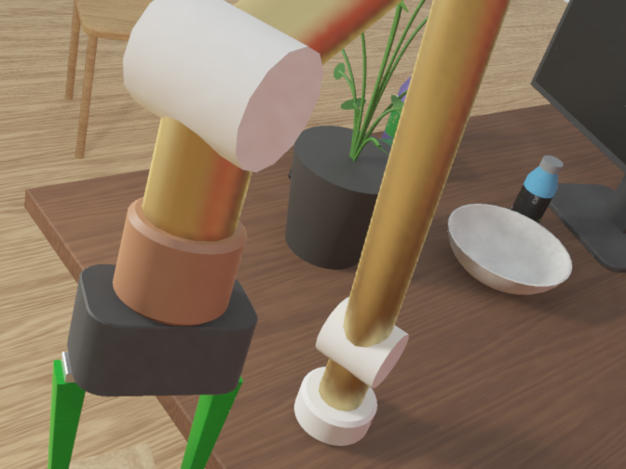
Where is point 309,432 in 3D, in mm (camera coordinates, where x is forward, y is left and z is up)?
(768, 3, -191)

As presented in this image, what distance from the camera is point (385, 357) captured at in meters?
0.702

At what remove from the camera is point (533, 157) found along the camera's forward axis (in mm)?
1412

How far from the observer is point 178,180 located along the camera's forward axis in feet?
1.139

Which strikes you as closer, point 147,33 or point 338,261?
point 147,33

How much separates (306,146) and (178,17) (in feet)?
2.050

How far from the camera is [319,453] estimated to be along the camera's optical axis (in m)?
0.759

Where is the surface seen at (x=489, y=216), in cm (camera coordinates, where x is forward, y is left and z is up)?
(113.2, -25.1, 2.6)

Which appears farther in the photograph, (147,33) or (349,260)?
(349,260)

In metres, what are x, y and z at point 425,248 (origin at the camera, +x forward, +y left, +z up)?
(1.088, -0.153, -0.020)

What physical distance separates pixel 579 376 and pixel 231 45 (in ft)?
2.527

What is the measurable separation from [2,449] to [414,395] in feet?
3.770

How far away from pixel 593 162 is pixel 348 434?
2.998 ft

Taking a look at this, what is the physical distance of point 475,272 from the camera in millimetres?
1016

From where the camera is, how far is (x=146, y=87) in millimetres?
338

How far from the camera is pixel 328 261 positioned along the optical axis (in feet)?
3.227

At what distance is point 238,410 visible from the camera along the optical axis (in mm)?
774

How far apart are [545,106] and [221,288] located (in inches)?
54.32

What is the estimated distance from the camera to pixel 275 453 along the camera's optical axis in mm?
745

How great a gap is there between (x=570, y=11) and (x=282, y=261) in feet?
2.377
